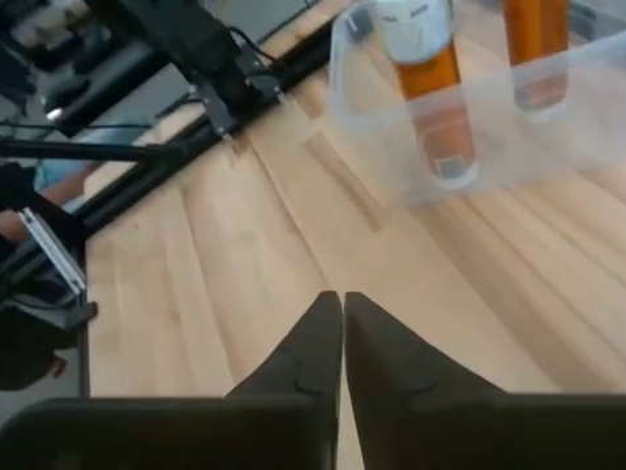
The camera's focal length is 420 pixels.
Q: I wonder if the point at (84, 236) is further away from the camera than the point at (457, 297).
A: Yes.
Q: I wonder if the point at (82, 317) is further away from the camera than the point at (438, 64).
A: Yes.
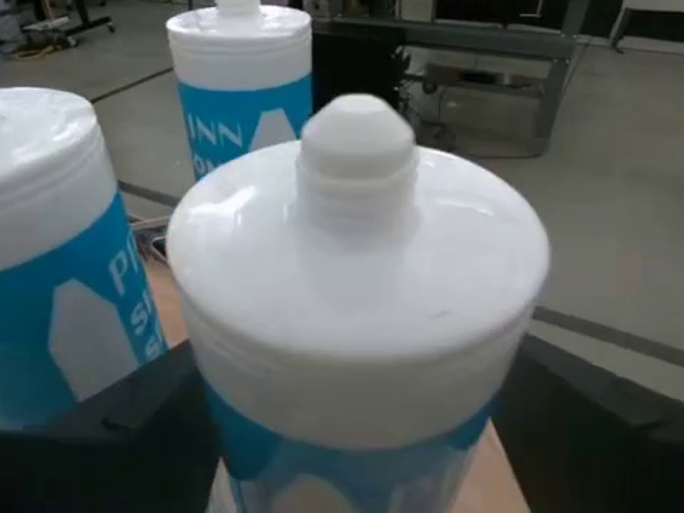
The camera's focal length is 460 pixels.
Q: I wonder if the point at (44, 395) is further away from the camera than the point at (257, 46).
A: No.
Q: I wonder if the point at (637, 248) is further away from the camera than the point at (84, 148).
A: Yes.
